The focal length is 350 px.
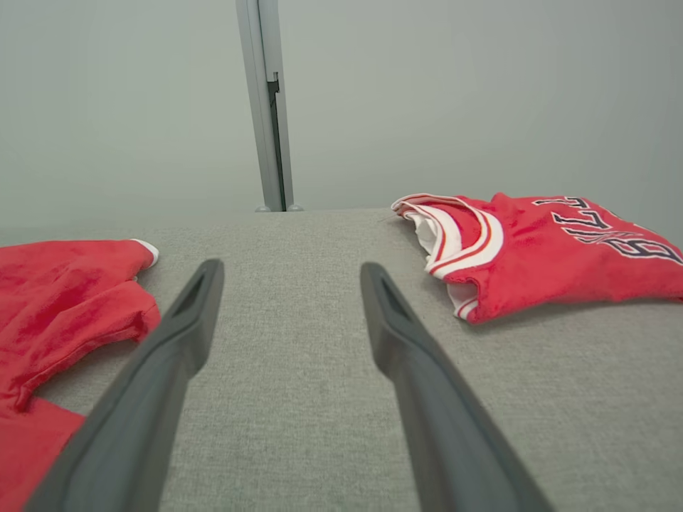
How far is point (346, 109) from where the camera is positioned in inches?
25.14

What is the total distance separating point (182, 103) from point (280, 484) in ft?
2.179

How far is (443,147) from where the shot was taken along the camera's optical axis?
68.0 centimetres

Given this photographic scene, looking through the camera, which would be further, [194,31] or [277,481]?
[194,31]

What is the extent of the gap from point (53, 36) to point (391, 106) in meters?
0.627

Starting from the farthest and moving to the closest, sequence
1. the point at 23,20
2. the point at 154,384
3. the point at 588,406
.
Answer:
the point at 23,20 → the point at 588,406 → the point at 154,384

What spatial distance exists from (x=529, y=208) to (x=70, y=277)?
39.6 cm

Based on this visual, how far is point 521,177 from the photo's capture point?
28.05 inches

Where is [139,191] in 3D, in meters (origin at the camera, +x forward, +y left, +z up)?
(0.714, 0.442, 0.143)

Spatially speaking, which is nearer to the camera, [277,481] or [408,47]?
[277,481]

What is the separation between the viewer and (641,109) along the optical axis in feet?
2.120

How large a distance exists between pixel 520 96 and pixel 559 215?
1.265 feet

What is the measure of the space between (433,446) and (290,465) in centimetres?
13.5

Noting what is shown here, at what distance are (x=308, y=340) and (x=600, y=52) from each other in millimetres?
688

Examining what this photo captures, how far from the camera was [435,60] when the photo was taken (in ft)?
1.965

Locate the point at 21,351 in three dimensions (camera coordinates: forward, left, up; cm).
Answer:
(18.8, 19.6, -5.9)

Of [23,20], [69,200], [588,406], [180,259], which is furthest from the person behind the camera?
[69,200]

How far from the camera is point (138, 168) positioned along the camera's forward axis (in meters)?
0.685

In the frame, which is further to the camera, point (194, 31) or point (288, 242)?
point (194, 31)

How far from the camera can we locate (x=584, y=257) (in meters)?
0.284

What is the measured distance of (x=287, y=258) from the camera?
0.329 metres

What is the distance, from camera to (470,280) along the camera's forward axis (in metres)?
0.251

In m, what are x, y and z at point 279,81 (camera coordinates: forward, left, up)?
(0.610, 0.111, 0.314)
